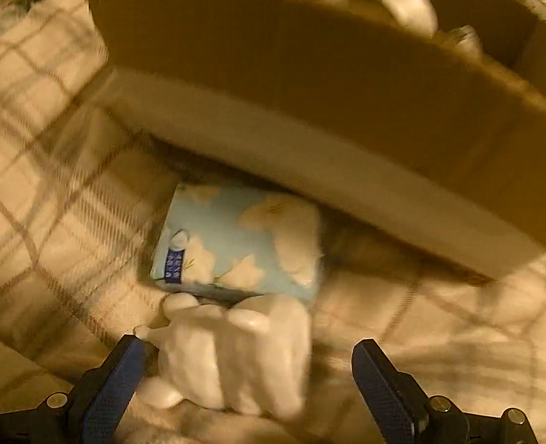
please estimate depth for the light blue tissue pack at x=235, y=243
12.8 cm
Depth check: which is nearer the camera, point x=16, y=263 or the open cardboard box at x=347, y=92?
The open cardboard box at x=347, y=92
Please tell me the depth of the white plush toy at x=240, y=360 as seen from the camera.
9.6 cm
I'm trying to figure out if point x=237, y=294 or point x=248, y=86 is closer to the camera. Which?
Point x=248, y=86
